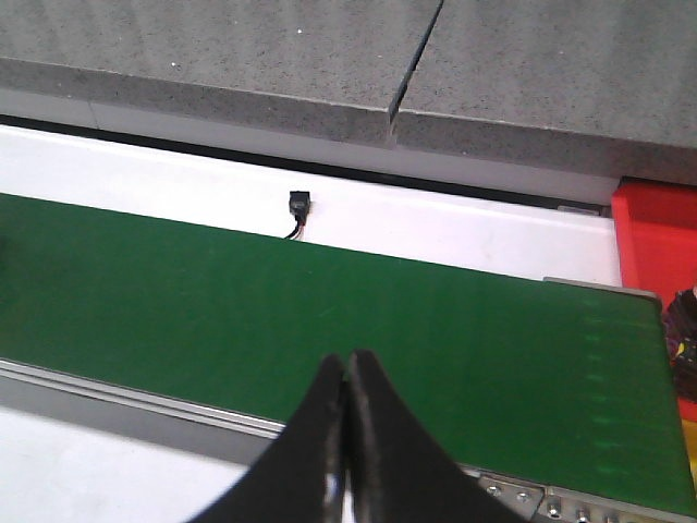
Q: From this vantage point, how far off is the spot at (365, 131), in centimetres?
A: Around 52.9 cm.
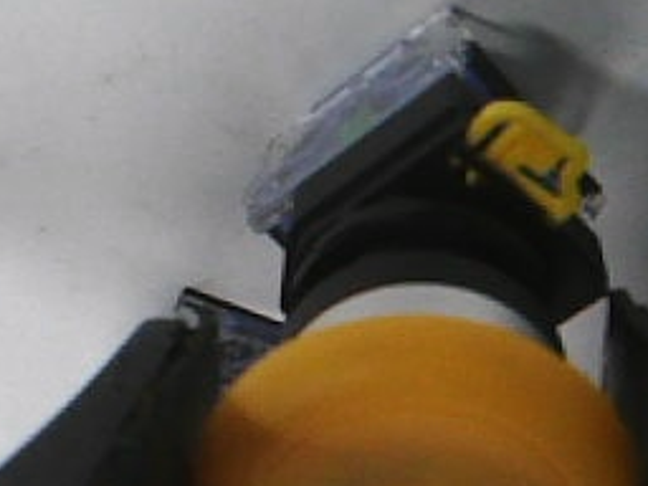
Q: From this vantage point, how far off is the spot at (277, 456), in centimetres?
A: Around 10.7 cm.
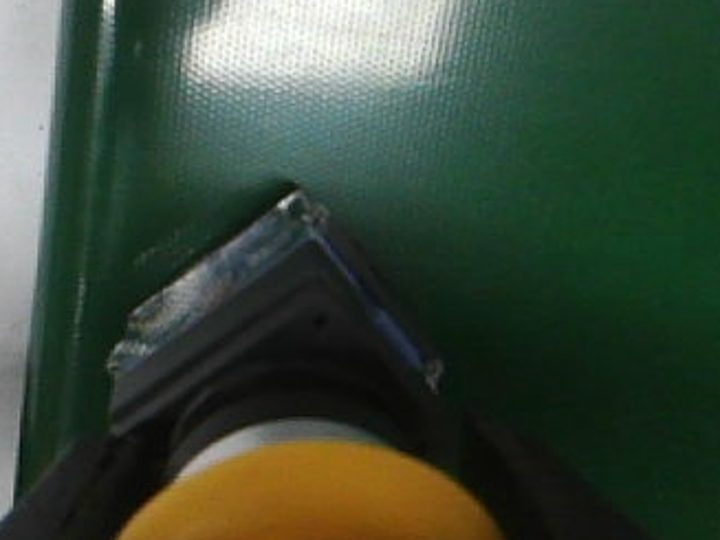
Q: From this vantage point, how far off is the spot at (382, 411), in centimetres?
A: Around 13.3 cm.
